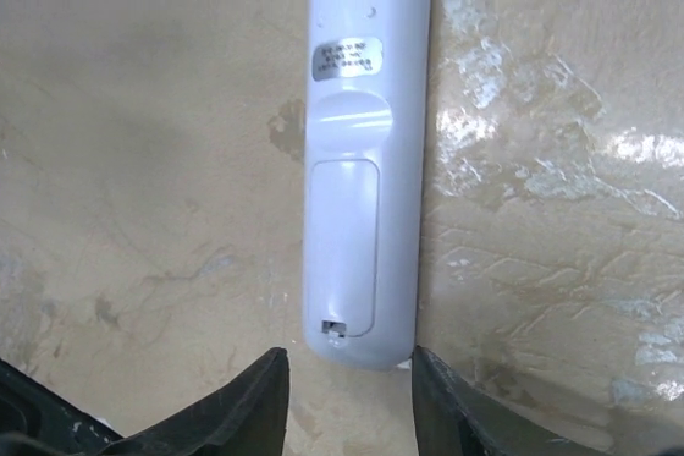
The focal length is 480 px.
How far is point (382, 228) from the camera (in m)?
0.16
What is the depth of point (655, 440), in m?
0.15
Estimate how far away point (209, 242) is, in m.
0.23
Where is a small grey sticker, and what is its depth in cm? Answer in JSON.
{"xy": [347, 58], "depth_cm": 16.1}
